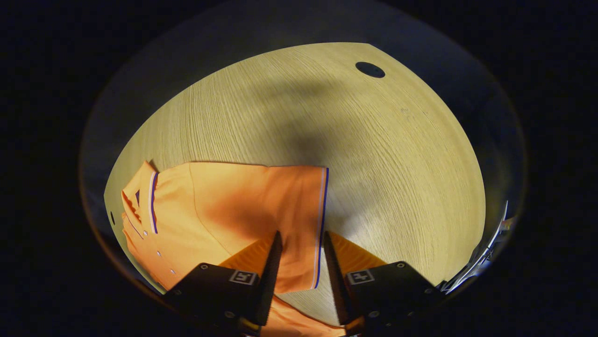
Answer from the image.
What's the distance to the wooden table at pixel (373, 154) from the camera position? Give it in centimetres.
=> ~14.3 centimetres
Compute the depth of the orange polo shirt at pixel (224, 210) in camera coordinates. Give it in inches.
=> ~5.5 inches
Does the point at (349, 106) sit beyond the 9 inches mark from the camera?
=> No
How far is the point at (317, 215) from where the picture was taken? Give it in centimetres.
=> ~13.7 centimetres
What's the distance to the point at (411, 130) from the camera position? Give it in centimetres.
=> ~14.9 centimetres
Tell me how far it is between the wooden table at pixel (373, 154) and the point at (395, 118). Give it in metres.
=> ~0.073 metres
